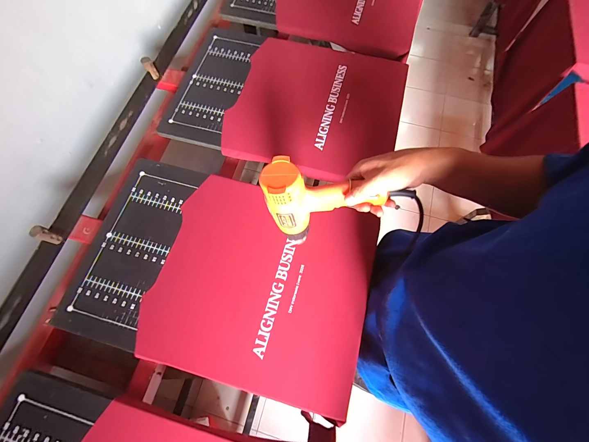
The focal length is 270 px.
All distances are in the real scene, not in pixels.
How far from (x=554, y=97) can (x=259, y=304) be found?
3.347 feet

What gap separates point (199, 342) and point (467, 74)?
8.514 feet

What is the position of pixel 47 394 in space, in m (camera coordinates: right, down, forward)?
(-0.454, 0.319, 0.492)

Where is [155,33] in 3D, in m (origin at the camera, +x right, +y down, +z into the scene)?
(-0.448, -0.603, 0.859)

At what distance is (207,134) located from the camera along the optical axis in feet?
2.259

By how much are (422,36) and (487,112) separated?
0.850 metres

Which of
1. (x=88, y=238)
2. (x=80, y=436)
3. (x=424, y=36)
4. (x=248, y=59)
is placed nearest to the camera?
(x=80, y=436)

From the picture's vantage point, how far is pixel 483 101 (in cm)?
185.6

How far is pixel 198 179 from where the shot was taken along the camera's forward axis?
25.44 inches

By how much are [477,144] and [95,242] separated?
7.238 ft

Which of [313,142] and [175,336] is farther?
[313,142]

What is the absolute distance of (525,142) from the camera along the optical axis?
861 millimetres

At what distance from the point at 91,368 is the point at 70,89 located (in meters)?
0.656

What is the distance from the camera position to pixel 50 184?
26.15 inches

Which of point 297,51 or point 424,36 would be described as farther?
point 424,36

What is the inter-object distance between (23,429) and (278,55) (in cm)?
99.5

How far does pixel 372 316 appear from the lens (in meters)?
0.515

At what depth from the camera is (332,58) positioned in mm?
779

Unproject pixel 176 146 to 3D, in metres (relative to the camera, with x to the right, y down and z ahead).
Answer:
(-0.314, -0.197, 0.710)

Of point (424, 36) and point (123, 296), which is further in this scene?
point (424, 36)

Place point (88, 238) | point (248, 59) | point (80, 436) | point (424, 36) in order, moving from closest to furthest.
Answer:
point (80, 436) → point (88, 238) → point (248, 59) → point (424, 36)

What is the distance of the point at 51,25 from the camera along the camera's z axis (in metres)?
0.586

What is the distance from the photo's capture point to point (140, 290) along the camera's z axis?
553 millimetres
